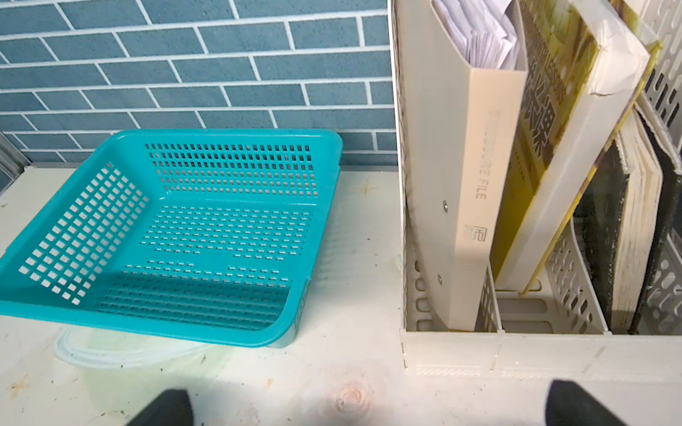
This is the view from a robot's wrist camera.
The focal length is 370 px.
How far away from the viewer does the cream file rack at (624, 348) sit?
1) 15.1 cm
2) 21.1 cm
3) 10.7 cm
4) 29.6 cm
4
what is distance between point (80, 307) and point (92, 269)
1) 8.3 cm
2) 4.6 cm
2
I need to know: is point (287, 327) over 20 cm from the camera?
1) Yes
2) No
1
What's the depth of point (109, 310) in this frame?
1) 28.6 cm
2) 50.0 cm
2
